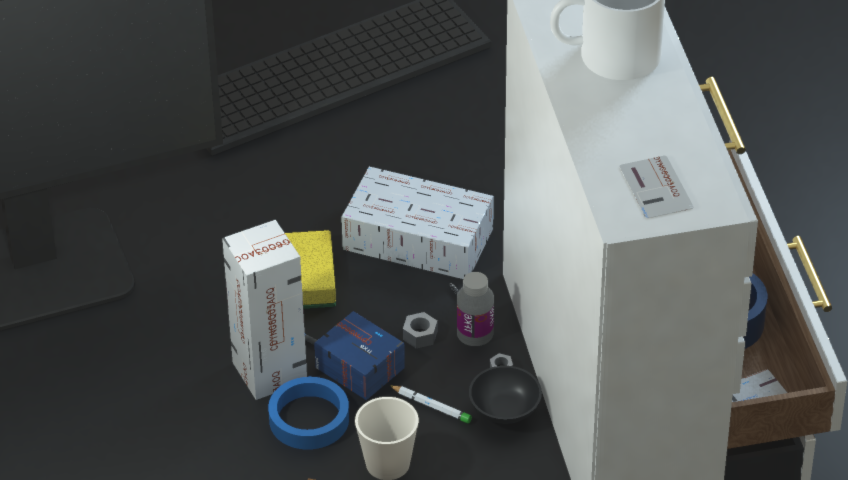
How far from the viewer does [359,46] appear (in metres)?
3.796

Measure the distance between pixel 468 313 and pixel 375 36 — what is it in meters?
0.586

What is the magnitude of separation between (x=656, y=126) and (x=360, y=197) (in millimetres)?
620

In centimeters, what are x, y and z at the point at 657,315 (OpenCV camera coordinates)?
(25.0, 8.1, 296.1)

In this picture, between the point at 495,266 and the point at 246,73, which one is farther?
the point at 246,73

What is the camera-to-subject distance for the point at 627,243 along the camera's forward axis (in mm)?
2874

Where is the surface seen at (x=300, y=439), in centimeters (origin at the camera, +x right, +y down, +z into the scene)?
(-14.7, 23.7, 328.1)

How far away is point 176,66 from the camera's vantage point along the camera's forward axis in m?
3.357

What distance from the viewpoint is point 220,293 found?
137.04 inches

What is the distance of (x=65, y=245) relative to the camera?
3.531m

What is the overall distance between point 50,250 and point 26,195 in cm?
10.4

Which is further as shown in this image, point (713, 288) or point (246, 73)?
point (246, 73)

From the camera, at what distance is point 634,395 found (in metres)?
3.043

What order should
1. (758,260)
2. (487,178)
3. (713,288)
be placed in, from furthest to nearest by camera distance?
(487,178)
(758,260)
(713,288)

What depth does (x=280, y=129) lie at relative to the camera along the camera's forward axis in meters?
3.701

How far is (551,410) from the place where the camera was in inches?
130.40

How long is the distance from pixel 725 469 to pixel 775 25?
0.883 metres
